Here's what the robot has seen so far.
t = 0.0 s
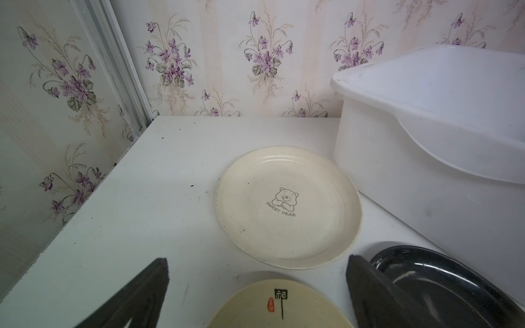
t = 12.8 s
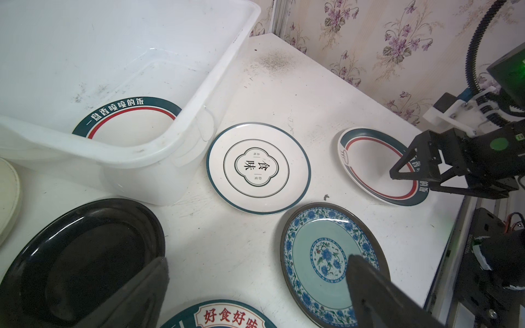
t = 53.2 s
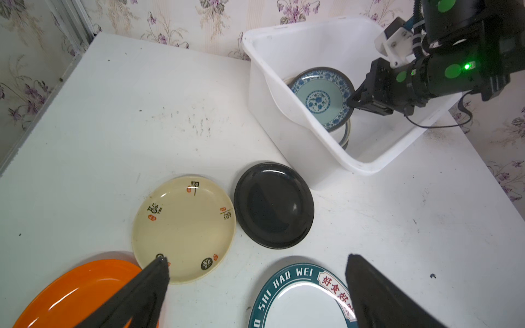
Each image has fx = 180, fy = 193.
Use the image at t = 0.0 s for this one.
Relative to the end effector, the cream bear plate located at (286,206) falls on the right.
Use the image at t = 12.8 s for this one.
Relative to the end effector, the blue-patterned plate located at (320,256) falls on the right.
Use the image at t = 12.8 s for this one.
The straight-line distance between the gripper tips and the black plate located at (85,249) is 9.7 inches.
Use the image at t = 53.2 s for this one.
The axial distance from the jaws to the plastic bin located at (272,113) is 12.1 inches.
